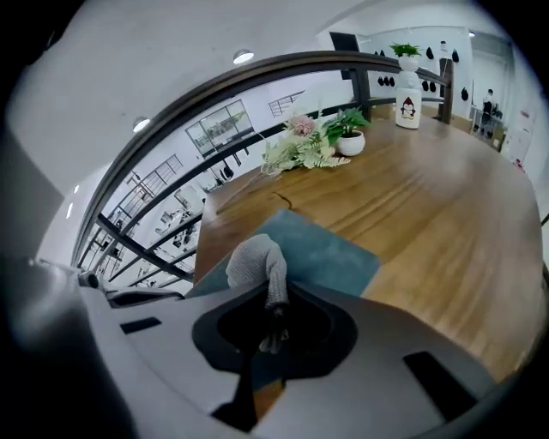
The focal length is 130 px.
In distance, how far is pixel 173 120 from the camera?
274mm

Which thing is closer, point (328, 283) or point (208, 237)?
point (328, 283)

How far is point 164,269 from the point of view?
642 millimetres

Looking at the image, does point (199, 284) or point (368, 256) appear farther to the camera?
point (199, 284)

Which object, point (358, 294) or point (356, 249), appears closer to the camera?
point (358, 294)

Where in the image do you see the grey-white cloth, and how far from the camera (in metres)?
[253,257], 0.123 metres

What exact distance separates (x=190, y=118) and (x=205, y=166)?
172mm

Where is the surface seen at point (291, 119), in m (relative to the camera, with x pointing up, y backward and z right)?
(0.218, -0.246, 0.029)

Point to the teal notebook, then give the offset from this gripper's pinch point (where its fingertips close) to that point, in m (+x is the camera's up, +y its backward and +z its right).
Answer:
(325, 253), offset (0.019, -0.011, 0.052)

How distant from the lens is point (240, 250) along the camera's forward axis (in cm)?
12.6

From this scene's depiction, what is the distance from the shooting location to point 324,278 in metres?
0.103

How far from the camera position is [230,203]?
26.7cm

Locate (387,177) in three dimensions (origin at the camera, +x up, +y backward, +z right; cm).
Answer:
(6.7, -17.1, 18.0)

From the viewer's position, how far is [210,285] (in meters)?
0.138

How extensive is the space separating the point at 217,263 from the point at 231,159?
6.411m

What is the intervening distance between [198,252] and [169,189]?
391mm

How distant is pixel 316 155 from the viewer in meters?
0.241

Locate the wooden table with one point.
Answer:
[429, 206]

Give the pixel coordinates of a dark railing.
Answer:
[257,75]

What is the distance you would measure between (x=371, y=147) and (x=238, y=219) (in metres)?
0.329

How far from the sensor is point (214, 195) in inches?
12.99
